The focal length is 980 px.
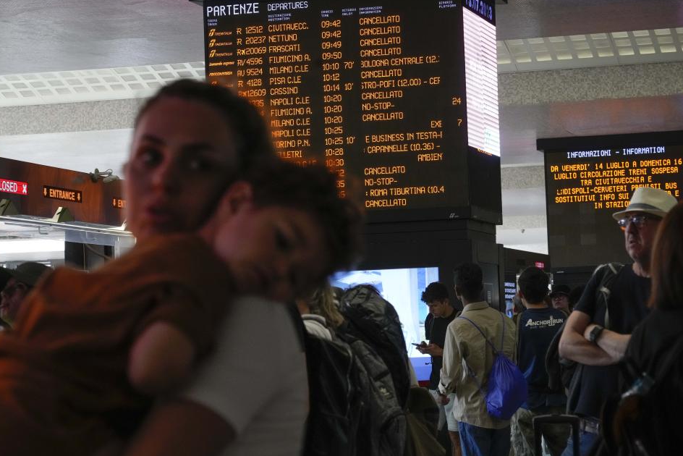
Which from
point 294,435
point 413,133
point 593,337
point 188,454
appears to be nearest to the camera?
point 188,454

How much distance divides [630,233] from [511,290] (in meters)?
13.4

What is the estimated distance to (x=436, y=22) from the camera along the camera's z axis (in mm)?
7033

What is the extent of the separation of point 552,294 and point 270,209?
28.7ft

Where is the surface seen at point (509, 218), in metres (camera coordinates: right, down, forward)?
(4.60, -0.27, 26.67)

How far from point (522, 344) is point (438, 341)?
3.83ft

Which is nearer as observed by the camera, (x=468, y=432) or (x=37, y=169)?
(x=468, y=432)

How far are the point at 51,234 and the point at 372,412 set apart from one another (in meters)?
9.06

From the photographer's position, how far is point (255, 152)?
1.14 metres

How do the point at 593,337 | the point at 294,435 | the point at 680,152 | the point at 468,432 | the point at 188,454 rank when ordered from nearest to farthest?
the point at 188,454
the point at 294,435
the point at 593,337
the point at 468,432
the point at 680,152

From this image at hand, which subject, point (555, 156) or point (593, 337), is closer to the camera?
point (593, 337)

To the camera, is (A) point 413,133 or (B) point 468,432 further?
(A) point 413,133

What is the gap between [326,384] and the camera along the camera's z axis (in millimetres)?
2501

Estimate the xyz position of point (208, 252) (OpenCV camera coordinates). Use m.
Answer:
(-0.13, 0.02, 0.95)

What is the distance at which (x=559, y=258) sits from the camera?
41.4 ft

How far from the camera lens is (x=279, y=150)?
7.01 meters

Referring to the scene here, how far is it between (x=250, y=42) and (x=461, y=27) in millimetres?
1553

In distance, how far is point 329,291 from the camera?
311 cm

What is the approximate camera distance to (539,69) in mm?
12161

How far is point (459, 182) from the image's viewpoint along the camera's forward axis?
6921 mm

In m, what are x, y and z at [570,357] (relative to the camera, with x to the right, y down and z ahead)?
(0.84, 0.47, 3.56)

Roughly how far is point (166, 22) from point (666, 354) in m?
7.18

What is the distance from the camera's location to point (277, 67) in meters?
7.17
